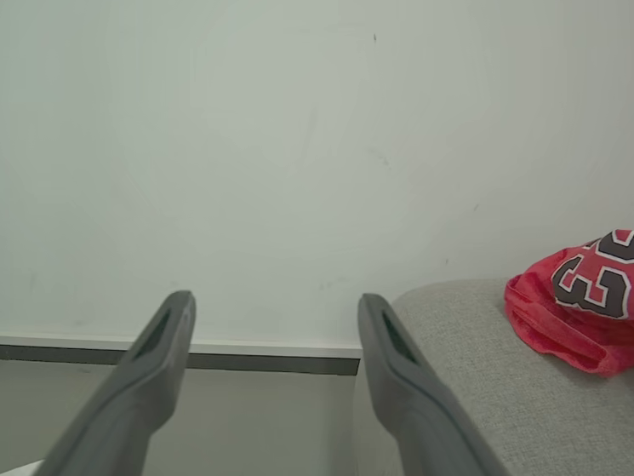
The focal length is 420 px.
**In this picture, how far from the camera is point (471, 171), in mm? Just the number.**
679

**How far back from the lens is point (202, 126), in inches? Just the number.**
25.6

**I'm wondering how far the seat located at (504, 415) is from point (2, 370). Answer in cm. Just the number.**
95.9

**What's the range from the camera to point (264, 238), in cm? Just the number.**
72.2

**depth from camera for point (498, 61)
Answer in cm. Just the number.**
61.9

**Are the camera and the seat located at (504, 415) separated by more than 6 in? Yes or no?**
Yes

